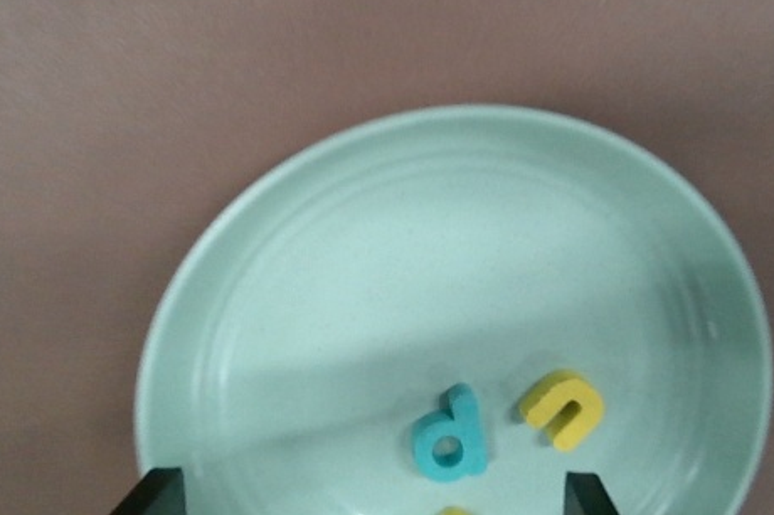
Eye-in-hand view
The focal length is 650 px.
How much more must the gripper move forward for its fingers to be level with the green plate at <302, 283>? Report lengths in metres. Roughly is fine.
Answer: 0.05
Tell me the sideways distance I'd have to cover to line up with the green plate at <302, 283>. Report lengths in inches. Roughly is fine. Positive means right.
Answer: -1
